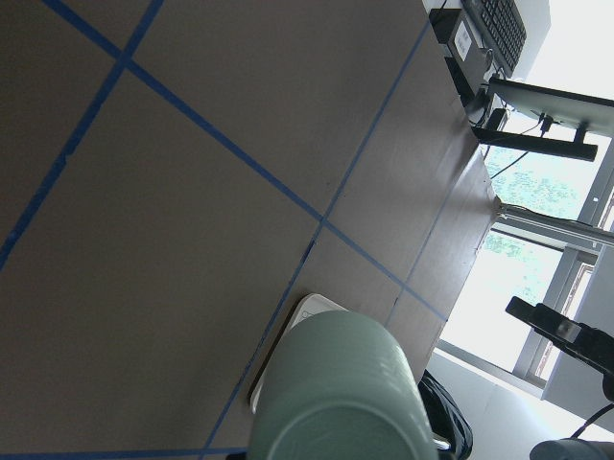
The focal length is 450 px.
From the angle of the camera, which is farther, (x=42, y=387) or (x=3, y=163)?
(x=42, y=387)

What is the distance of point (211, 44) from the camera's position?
1.557 feet

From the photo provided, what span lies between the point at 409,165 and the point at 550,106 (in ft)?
1.290

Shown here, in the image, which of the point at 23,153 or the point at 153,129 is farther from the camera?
the point at 153,129

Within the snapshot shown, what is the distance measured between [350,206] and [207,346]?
0.330 meters

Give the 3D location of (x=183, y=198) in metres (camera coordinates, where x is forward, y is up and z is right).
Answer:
(0.509, 0.038, -0.141)

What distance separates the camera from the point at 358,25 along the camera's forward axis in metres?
0.636

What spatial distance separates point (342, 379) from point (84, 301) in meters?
0.372

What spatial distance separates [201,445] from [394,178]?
22.15 inches

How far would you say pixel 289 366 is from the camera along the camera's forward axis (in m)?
0.189

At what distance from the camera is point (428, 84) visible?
0.833m

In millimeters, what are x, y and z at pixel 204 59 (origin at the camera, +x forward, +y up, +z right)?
(474, 183, -109)

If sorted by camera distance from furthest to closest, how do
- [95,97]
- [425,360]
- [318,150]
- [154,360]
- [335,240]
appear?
[425,360] → [335,240] → [318,150] → [154,360] → [95,97]

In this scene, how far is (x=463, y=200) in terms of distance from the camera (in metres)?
1.146

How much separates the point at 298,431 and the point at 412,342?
107.8 centimetres

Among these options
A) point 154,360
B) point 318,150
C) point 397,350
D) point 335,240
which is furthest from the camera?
point 335,240

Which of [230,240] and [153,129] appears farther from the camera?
[230,240]

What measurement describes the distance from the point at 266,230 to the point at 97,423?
31.3 centimetres

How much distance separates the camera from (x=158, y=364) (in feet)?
1.836

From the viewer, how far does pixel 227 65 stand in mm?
497

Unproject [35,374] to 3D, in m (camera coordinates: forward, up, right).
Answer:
(0.444, -0.143, -0.271)

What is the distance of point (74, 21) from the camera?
14.67 inches

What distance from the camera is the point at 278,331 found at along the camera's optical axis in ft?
2.378
